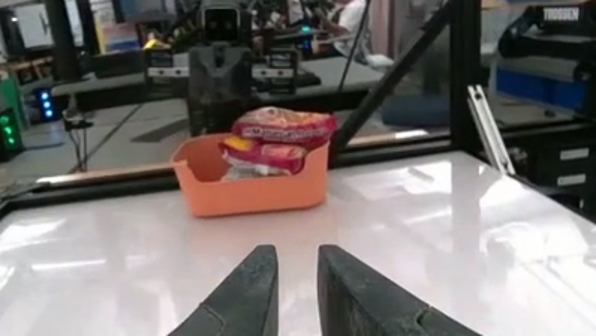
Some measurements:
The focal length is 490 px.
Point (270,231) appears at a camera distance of 57.1 cm.
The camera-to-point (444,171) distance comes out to 70.9 cm.
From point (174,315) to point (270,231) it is 17.9 cm.
